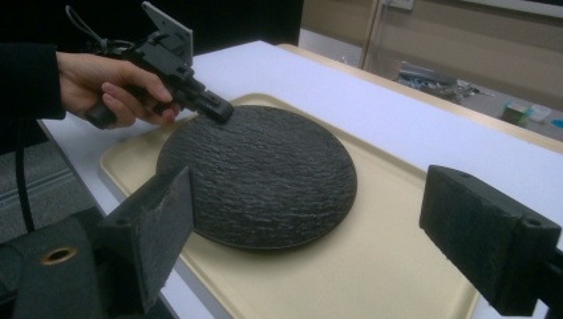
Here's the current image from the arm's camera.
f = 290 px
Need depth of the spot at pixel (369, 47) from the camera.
58.3in

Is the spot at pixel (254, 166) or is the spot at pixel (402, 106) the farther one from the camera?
the spot at pixel (402, 106)

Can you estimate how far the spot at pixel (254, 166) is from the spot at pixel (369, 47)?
54.9in

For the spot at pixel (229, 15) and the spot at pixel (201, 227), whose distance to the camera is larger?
the spot at pixel (229, 15)

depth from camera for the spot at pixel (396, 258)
10.3in

